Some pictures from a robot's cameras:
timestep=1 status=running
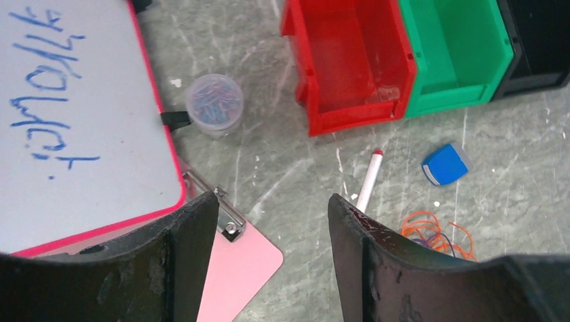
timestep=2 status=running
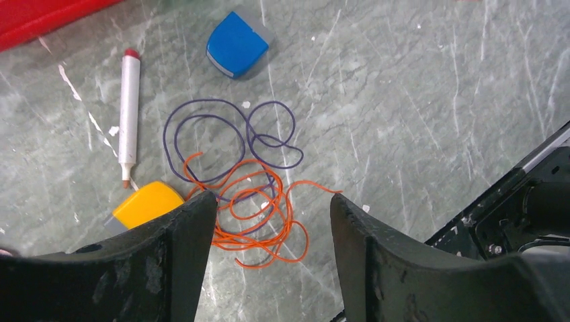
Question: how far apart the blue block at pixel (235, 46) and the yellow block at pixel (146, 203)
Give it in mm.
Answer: 148

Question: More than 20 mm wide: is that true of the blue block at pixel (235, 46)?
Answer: yes

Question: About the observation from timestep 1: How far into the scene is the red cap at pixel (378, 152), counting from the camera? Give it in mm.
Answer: 366

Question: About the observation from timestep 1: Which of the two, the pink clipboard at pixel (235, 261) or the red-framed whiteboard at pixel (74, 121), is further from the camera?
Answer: pink clipboard

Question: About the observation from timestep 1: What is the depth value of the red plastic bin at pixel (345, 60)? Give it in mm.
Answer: 384

